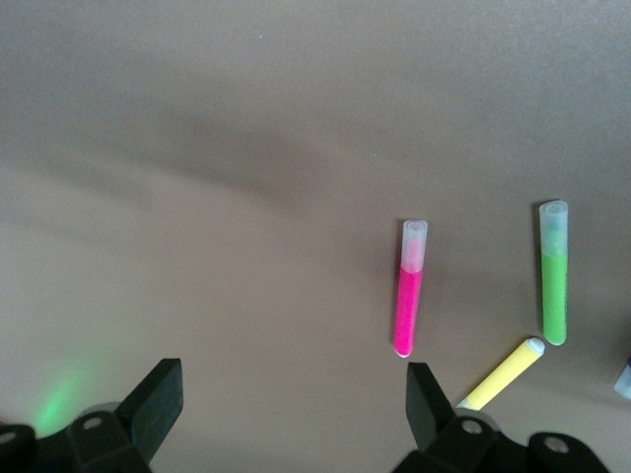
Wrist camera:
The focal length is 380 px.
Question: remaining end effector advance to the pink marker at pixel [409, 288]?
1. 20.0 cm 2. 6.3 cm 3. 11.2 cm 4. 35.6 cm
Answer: 3.

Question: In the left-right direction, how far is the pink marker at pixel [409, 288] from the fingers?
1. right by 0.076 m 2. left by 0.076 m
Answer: 1.

